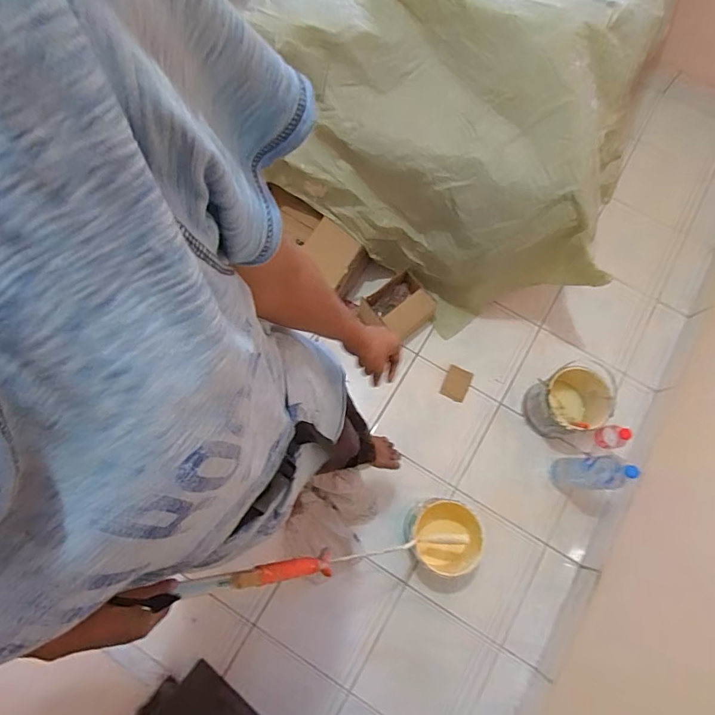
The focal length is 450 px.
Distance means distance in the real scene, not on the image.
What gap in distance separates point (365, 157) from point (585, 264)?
62.9cm

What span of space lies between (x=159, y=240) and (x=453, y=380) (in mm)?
1370

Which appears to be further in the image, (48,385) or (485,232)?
(485,232)

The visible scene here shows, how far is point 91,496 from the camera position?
209mm

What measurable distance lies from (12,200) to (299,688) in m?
1.47

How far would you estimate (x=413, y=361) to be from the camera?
1.51m

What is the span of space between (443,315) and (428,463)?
0.51m

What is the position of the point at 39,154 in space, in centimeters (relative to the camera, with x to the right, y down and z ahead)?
(-10.3, -6.5, 14.6)

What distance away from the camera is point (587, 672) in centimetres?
129.2

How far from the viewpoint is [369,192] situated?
126.6 cm

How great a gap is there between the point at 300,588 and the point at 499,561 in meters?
0.62

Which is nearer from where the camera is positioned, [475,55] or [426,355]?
[475,55]

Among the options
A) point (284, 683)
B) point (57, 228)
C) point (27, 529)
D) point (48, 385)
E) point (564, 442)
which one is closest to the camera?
point (57, 228)

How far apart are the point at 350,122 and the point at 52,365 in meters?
1.11

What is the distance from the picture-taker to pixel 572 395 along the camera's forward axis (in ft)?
4.61

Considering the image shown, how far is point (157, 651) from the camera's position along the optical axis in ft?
4.12

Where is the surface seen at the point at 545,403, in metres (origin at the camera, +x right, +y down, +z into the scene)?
(0.547, 0.135, 1.319)

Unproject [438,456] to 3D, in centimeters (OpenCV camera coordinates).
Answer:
(25.9, 31.4, 144.0)

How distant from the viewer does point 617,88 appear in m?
1.14

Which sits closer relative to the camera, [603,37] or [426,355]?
[603,37]

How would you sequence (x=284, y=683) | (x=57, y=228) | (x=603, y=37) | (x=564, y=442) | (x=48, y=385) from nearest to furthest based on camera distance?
1. (x=57, y=228)
2. (x=48, y=385)
3. (x=603, y=37)
4. (x=284, y=683)
5. (x=564, y=442)

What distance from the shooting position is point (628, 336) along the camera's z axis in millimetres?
1722

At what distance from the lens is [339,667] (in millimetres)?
1273
